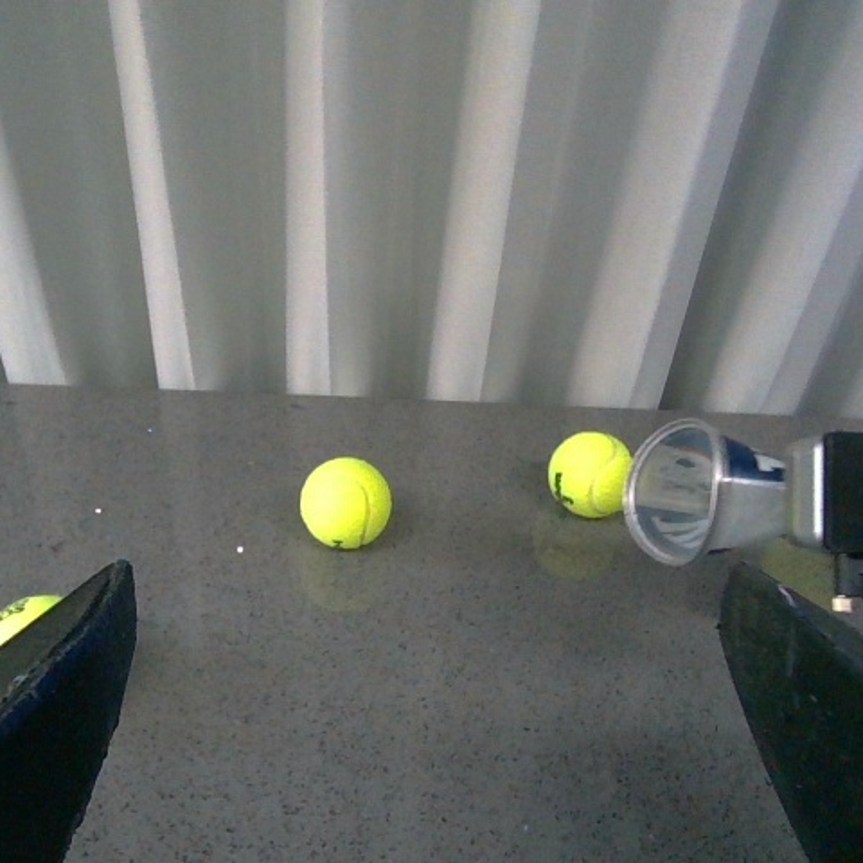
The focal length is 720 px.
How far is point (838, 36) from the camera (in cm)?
57.7
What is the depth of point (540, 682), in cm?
43.9
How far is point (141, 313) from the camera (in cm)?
72.4
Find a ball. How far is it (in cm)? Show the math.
Position in the image: (347, 504)
Edge pixels: (346, 457), (346, 549)
Apparent size = 549 - 457 = 92 px
Actual size: about 6.6 cm
Depth = focal length * actual size / apparent size = 720 * 6.6 / 92 = 51.7 cm
